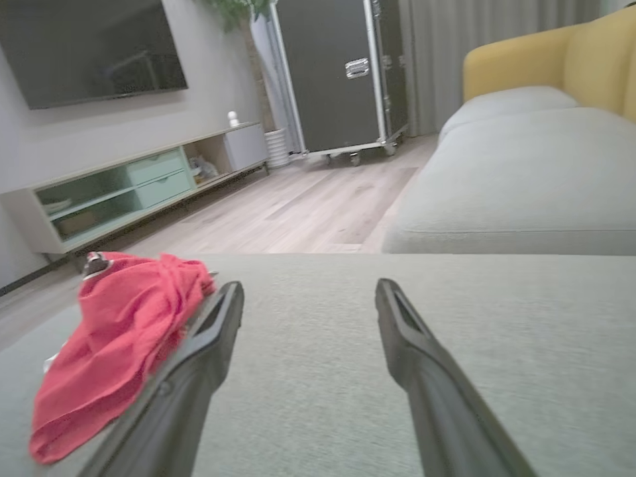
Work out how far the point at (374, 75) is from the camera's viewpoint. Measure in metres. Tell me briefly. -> In camera coordinates, the point at (374, 75) has a depth of 2.40 meters.
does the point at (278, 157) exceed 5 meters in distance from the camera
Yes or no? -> No
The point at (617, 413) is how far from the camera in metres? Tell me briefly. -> The distance from the camera to the point at (617, 413) is 0.17 meters.
